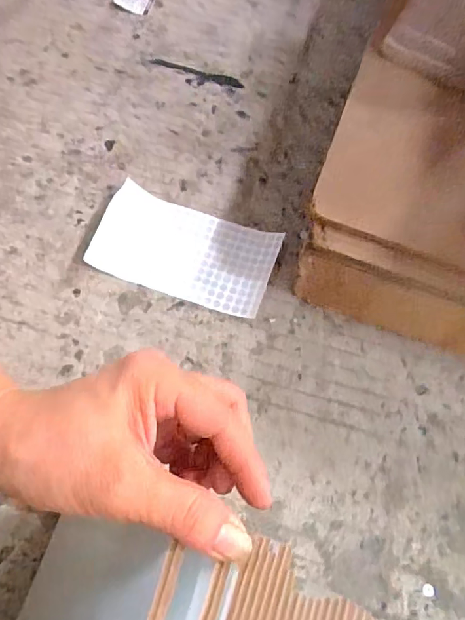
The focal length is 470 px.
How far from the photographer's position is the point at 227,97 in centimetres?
72.0

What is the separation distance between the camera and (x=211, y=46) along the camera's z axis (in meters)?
0.77

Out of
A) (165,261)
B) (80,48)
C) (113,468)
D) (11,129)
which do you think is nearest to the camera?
(113,468)

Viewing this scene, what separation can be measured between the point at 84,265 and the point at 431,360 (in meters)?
0.43

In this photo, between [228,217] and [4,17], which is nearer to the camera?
[228,217]

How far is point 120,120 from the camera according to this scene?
0.70m

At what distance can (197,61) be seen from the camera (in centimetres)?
75.0

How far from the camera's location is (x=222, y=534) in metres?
0.19

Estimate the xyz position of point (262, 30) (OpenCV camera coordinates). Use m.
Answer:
(0.052, -0.473, 0.802)

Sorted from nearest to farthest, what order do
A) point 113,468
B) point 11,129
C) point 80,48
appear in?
point 113,468
point 11,129
point 80,48

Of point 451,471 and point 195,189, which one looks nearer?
point 451,471

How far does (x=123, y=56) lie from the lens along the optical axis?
763mm

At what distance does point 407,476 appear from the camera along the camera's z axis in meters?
0.50

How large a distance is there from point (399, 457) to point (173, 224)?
1.267ft

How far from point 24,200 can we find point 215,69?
1.185 feet

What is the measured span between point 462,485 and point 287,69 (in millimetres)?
645

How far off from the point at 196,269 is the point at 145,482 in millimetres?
429

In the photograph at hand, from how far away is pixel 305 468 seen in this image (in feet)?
1.63

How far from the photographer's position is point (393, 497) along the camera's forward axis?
0.49 metres

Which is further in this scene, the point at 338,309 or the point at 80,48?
the point at 80,48

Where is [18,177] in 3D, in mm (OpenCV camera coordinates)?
(-294, -181, 650)

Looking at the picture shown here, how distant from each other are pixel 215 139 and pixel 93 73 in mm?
238

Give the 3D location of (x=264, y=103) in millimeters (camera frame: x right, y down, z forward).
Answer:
(48, -313, 719)
